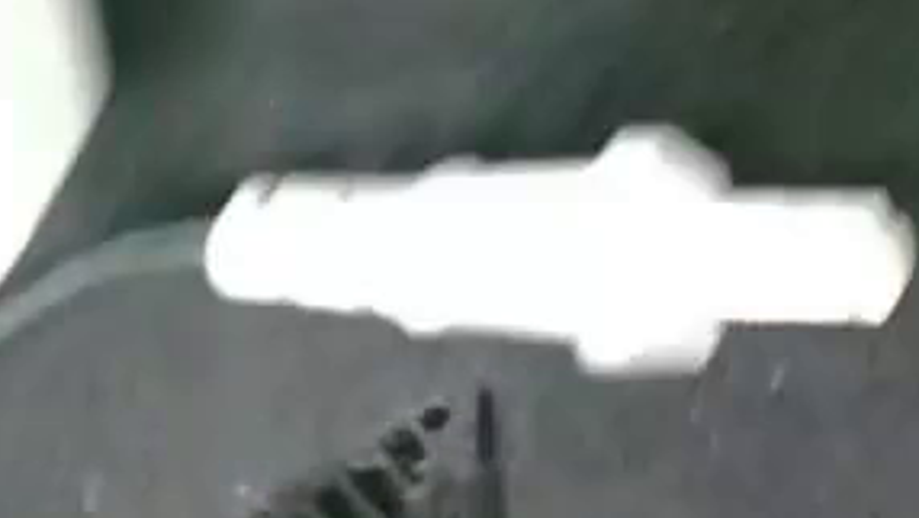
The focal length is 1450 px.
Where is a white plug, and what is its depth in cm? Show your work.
Location: (624, 255)
Opposite edges: (207, 249), (914, 249)
Size in the image = 914 - 207 = 707 px
Real size ≈ 6.0 cm
Distance = focal length × real size / size in the image = 1450 × 6.0 / 707 = 12.3 cm
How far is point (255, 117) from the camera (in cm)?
11.8
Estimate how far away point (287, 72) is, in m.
0.12
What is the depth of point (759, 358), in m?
0.13
